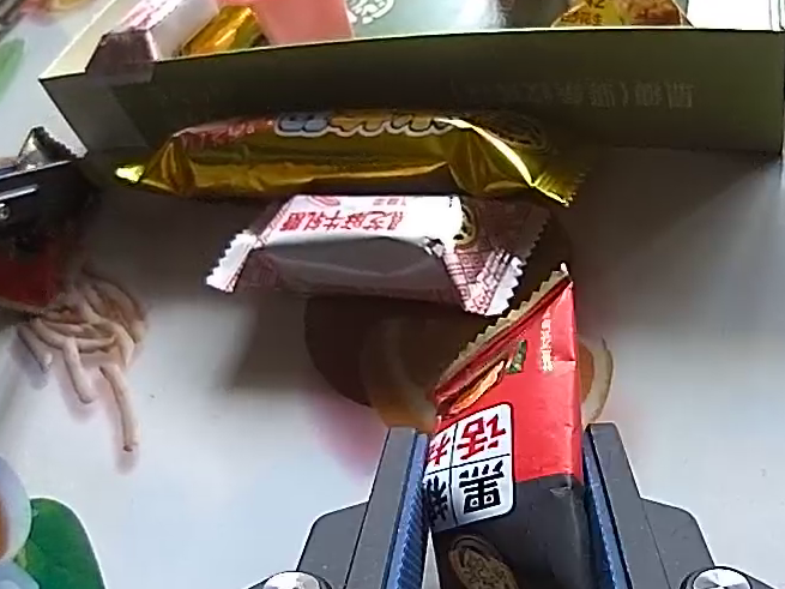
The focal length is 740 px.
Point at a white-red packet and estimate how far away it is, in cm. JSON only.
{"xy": [440, 248], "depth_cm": 15.3}
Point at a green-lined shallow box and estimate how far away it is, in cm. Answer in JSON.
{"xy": [447, 37], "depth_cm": 17.0}
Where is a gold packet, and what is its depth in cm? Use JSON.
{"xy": [301, 151], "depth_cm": 17.9}
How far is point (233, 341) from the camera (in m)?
0.17
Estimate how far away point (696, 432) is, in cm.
13.3
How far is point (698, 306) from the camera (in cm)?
15.0
